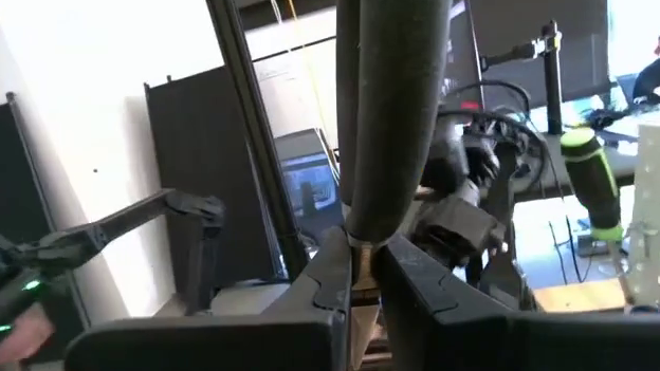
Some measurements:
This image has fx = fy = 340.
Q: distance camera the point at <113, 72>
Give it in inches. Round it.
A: 101 inches
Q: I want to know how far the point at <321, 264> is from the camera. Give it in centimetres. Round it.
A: 8 centimetres
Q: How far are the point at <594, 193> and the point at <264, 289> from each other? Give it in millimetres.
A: 2555 millimetres
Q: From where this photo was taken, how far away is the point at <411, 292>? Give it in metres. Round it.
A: 0.07 metres
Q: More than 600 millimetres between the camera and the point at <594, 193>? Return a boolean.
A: false
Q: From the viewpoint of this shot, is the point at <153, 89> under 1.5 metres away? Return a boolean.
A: false
